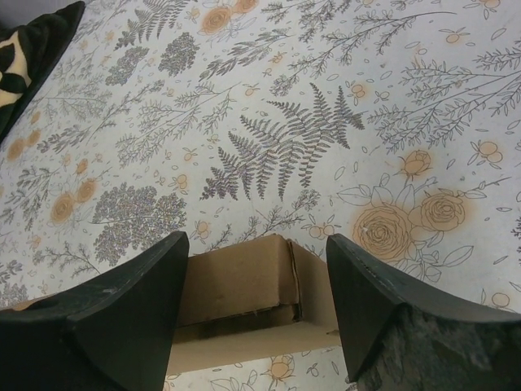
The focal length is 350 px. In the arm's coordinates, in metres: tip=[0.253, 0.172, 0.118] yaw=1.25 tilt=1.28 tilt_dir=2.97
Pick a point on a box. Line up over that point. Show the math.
Box: pixel (256, 309)
Going straight down, the gripper lands at: (257, 242)
Error right in the image ≈ 0.007 m
Error up in the image ≈ -0.028 m
Image right, in the arm's axes = (cos(yaw), sin(yaw)) = (cos(1.25), sin(1.25)) = (0.315, 0.949)
Image up, in the arm's axes = (-sin(yaw), cos(yaw)) = (-0.949, 0.315)
Move = error right · image right + error up · image up = 0.007 · (0.315, 0.949) + (-0.028) · (-0.949, 0.315) = (0.029, -0.002) m
New position = tip + move = (0.253, 0.172) + (0.029, -0.002) = (0.282, 0.170) m
Length of the move = √(0.029² + (-0.002)²) = 0.029 m
Already lined up (within 0.02 m)? 0.029 ≥ 0.02, so no
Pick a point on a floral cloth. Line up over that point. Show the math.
Floral cloth: pixel (383, 121)
Going straight down, the gripper lands at: (257, 242)
Error right in the image ≈ 0.049 m
Error up in the image ≈ 0.118 m
Image right, in the arm's axes = (cos(yaw), sin(yaw)) = (cos(1.25), sin(1.25)) = (0.315, 0.949)
Image up, in the arm's axes = (-sin(yaw), cos(yaw)) = (-0.949, 0.315)
Move = error right · image right + error up · image up = 0.049 · (0.315, 0.949) + 0.118 · (-0.949, 0.315) = (-0.097, 0.084) m
New position = tip + move = (0.253, 0.172) + (-0.097, 0.084) = (0.156, 0.256) m
Length of the move = √((-0.097)² + 0.084²) = 0.128 m
Already lined up (within 0.02 m)? 0.128 ≥ 0.02, so no
